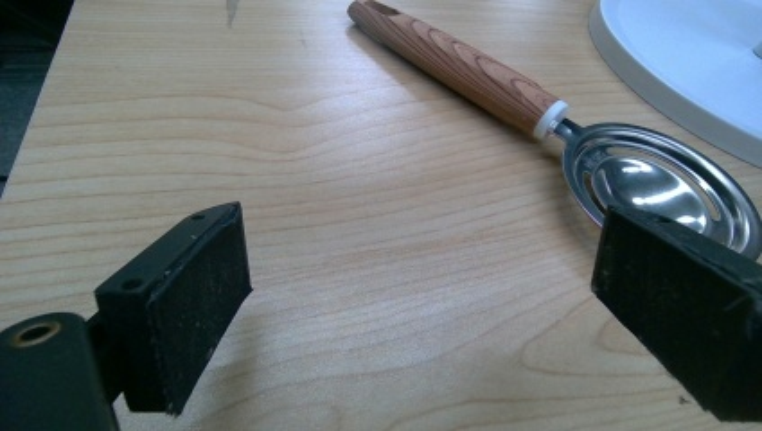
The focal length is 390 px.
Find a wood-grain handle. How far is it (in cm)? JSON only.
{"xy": [487, 83], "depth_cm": 16.6}
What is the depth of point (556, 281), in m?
0.131
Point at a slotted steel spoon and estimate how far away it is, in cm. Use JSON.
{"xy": [631, 167], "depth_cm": 15.4}
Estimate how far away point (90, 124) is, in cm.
14.4
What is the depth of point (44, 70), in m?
1.096
